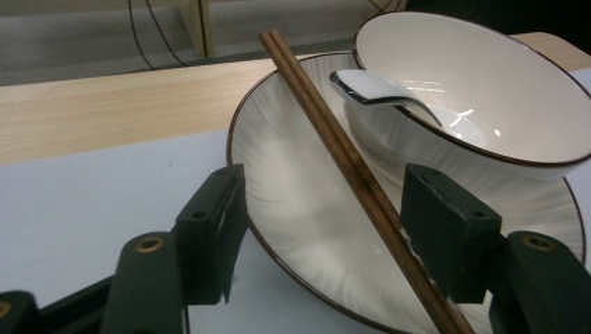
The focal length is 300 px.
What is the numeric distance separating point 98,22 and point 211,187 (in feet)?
4.528

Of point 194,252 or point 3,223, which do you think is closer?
point 194,252

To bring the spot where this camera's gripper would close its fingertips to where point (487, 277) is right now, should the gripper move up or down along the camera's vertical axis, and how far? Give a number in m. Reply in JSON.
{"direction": "down", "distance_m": 0.017}

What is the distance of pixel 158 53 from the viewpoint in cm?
124.8

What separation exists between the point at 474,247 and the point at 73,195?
0.583 ft

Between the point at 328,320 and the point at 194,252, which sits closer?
the point at 194,252

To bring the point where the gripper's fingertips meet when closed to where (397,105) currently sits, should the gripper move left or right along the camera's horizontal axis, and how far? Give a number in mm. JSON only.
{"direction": "right", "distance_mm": 29}

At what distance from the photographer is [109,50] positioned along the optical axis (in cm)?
116.4

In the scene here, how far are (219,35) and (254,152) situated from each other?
4.494ft

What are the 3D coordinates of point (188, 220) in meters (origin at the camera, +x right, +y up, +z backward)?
(-0.024, -0.012, -0.067)

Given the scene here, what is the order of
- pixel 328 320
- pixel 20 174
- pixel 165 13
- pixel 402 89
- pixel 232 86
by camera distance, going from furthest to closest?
pixel 165 13, pixel 232 86, pixel 20 174, pixel 328 320, pixel 402 89

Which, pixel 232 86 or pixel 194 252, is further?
pixel 232 86

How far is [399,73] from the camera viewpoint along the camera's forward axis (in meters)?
0.172

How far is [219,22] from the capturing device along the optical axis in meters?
1.338

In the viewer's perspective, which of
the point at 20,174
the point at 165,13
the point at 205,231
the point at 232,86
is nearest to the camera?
the point at 205,231

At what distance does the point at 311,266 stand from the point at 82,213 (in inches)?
4.56

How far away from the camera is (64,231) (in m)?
0.143

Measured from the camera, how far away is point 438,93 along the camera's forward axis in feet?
0.584

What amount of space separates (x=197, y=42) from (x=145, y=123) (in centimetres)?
125.4

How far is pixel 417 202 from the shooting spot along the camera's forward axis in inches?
3.31

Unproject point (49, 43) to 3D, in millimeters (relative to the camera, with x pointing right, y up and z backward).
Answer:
(-897, 451, -1094)

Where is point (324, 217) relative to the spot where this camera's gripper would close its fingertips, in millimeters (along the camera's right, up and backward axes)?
(5, -19, -42)

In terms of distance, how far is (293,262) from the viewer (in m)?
0.125

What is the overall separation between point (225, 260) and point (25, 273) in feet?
0.379

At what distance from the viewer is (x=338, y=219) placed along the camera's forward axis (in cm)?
15.6

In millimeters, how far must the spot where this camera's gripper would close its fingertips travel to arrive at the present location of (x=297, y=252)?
40

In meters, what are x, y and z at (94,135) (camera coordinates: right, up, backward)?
(-0.140, 0.022, -0.208)
